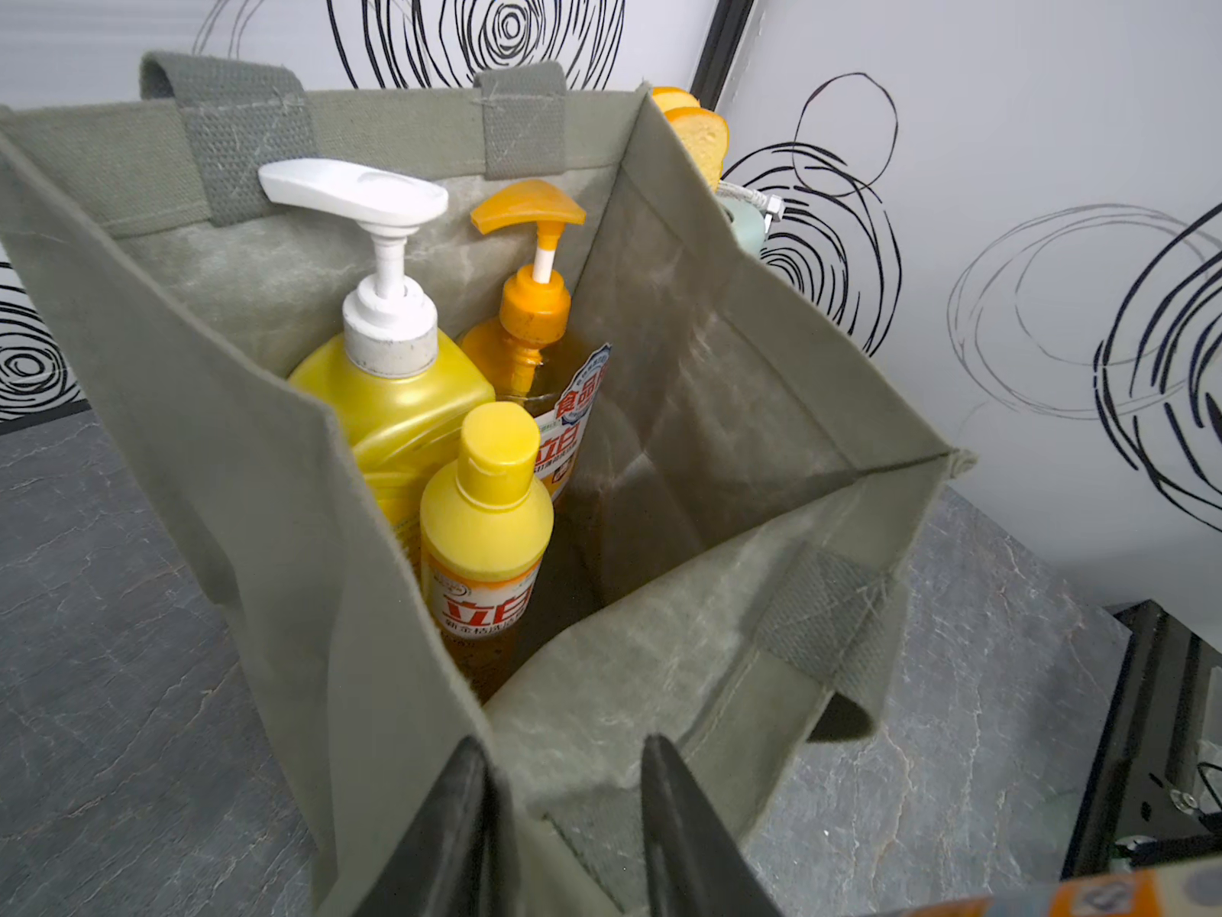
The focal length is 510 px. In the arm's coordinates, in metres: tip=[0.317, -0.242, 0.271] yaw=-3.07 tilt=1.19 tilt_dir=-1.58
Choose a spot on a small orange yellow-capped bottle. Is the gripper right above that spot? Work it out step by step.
Small orange yellow-capped bottle: at (484, 524)
Going straight down, the gripper lands at: (464, 877)
Offset right in the image ≈ -0.018 m, after correcting for the viewing angle (in raw pixels, the point is right of the landing spot)
Offset up in the image ≈ 0.085 m
Image right, in the arm's axes = (cos(yaw), sin(yaw)) = (cos(-3.07), sin(-3.07)) = (-0.997, -0.072)
Image up, in the arm's axes = (-sin(yaw), cos(yaw)) = (0.072, -0.997)
Move = offset right · image right + offset up · image up = -0.018 · (-0.997, -0.072) + 0.085 · (0.072, -0.997) = (0.024, -0.083) m
Target = tip + move = (0.317, -0.242) + (0.024, -0.083) = (0.341, -0.325) m
Length of the move = √(0.024² + (-0.083)²) = 0.086 m
Lined up (within 0.02 m)? 0.086 ≥ 0.02, so no
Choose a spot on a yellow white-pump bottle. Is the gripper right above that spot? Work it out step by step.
Yellow white-pump bottle: at (389, 398)
Going straight down, the gripper lands at: (464, 877)
Offset right in the image ≈ -0.060 m
Offset up in the image ≈ 0.127 m
Image right, in the arm's axes = (cos(yaw), sin(yaw)) = (cos(-3.07), sin(-3.07)) = (-0.997, -0.072)
Image up, in the arm's axes = (-sin(yaw), cos(yaw)) = (0.072, -0.997)
Move = offset right · image right + offset up · image up = -0.060 · (-0.997, -0.072) + 0.127 · (0.072, -0.997) = (0.069, -0.122) m
Target = tip + move = (0.317, -0.242) + (0.069, -0.122) = (0.386, -0.364) m
Length of the move = √(0.069² + (-0.122)²) = 0.140 m
Lined up (within 0.02 m)? 0.140 ≥ 0.02, so no
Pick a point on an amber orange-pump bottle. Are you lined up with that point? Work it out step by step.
Amber orange-pump bottle: at (533, 333)
Going straight down, the gripper lands at: (464, 877)
Offset right in the image ≈ -0.004 m
Offset up in the image ≈ 0.195 m
Image right, in the arm's axes = (cos(yaw), sin(yaw)) = (cos(-3.07), sin(-3.07)) = (-0.997, -0.072)
Image up, in the arm's axes = (-sin(yaw), cos(yaw)) = (0.072, -0.997)
Move = offset right · image right + offset up · image up = -0.004 · (-0.997, -0.072) + 0.195 · (0.072, -0.997) = (0.018, -0.194) m
Target = tip + move = (0.317, -0.242) + (0.018, -0.194) = (0.335, -0.436) m
Length of the move = √(0.018² + (-0.194)²) = 0.195 m
Lined up (within 0.02 m)? 0.195 ≥ 0.02, so no
